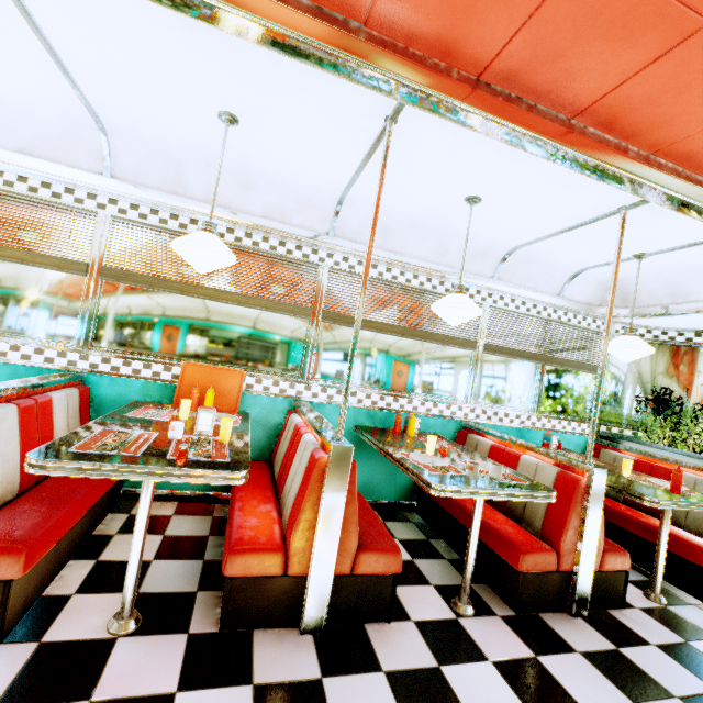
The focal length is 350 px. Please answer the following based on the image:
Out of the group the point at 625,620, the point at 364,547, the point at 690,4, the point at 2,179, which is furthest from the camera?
the point at 2,179

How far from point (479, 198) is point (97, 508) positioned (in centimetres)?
387

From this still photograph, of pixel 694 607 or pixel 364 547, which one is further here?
pixel 694 607

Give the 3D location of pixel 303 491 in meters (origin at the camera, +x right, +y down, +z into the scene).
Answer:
(-0.28, 0.83, 2.07)

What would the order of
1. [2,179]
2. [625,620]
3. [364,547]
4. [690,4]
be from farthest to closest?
[2,179], [625,620], [364,547], [690,4]

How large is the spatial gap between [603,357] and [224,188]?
3.52m

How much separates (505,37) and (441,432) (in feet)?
11.3

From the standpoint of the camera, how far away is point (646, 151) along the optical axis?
2277 millimetres

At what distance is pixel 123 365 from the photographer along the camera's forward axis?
10.4 ft

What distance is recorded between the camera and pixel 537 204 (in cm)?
293

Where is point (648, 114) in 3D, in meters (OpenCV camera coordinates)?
(1.68, -1.34, 1.99)

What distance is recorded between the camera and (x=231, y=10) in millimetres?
1555

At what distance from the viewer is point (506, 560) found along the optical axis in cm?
260

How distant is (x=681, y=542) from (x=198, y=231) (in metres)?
4.90

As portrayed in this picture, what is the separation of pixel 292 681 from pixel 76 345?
3018mm

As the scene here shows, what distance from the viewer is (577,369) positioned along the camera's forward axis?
4605mm

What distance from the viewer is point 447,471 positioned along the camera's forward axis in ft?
8.23

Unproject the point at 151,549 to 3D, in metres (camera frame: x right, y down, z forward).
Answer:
(-1.45, 1.43, 2.54)

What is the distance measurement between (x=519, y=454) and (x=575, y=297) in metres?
2.45

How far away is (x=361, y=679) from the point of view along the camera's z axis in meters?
1.78

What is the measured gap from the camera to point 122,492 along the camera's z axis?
10.4 ft
